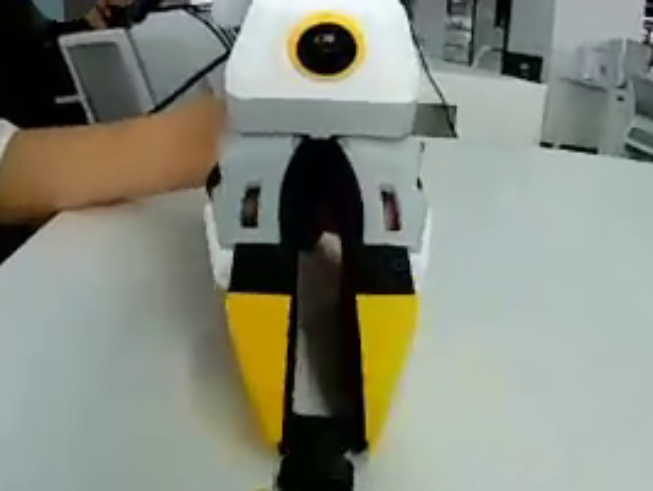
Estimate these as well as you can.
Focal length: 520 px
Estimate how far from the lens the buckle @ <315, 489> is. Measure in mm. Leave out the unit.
129
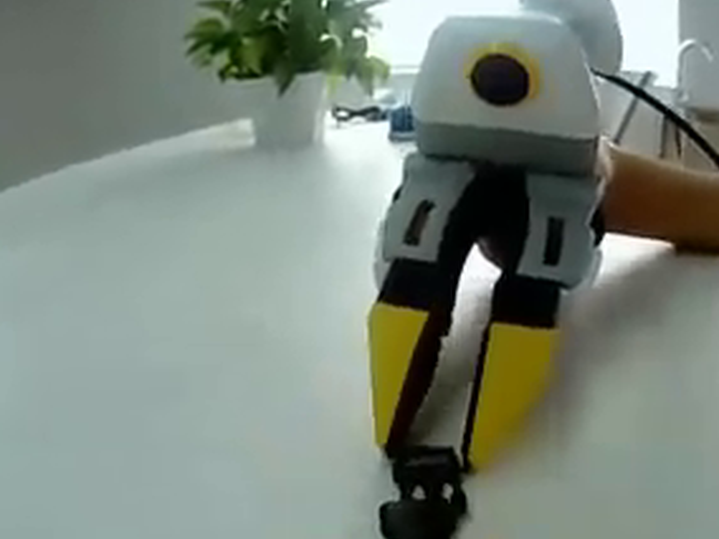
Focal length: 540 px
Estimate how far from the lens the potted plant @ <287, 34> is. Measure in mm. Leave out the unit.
883
